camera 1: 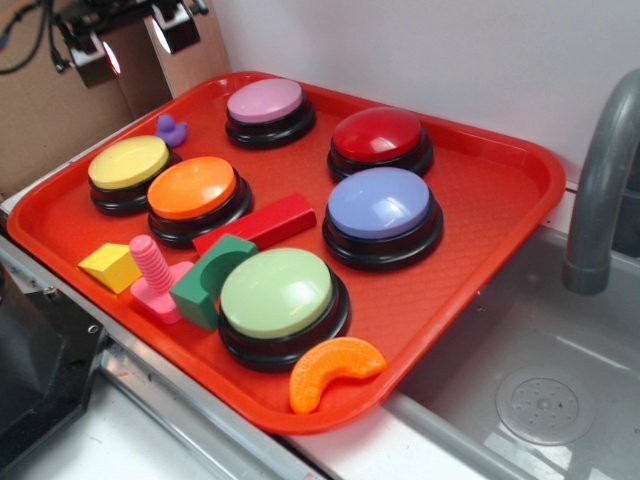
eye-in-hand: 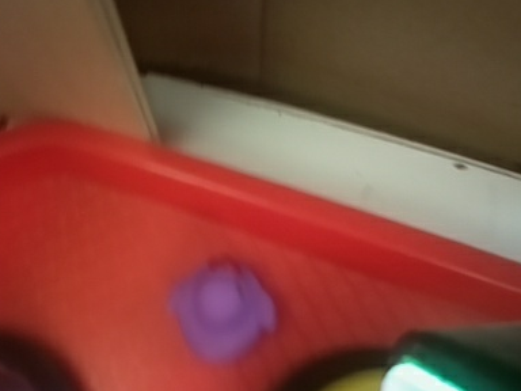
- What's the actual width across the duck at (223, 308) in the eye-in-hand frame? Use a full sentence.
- The real-world width of the duck at (223, 308) in the eye-in-hand frame is close to 3.0 centimetres.
